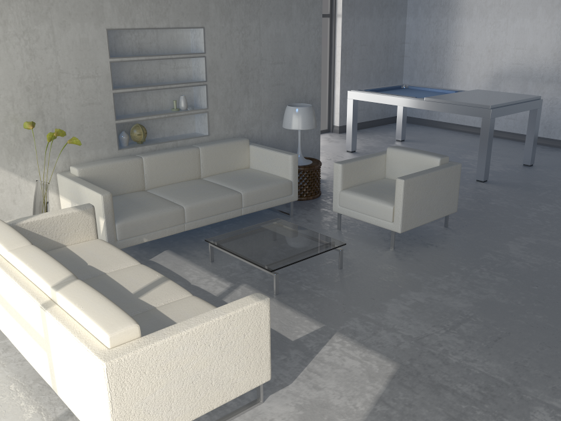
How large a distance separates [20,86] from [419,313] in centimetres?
330

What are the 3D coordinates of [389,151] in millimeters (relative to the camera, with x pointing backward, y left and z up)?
(-5286, -981, 526)

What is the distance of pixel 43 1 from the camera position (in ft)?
14.5

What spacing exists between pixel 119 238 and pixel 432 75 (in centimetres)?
678

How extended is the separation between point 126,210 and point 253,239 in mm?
994

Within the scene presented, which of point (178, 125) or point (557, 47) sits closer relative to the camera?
point (178, 125)

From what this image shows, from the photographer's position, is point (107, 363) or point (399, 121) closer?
point (107, 363)

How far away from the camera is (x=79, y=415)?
2.52m

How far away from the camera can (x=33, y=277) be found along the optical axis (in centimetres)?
281

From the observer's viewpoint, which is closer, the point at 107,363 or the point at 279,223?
the point at 107,363

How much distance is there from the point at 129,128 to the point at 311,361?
3.03 meters

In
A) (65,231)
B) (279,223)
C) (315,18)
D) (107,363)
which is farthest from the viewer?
(315,18)

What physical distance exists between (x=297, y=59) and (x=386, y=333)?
3.55 meters

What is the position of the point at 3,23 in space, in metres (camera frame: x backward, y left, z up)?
(-4.28, 1.97, 1.33)

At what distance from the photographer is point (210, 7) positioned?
5347 mm

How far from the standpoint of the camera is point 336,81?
9.05 metres

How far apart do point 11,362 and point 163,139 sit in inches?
108

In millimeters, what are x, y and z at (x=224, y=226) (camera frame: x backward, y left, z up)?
(-5276, 497, -143)

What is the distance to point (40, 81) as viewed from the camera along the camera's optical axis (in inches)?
179

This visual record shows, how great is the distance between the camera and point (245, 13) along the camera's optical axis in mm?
5606

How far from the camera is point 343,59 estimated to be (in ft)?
29.3

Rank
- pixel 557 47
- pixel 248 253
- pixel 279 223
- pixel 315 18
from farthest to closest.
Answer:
pixel 557 47
pixel 315 18
pixel 279 223
pixel 248 253

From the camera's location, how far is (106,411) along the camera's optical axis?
2.26 metres
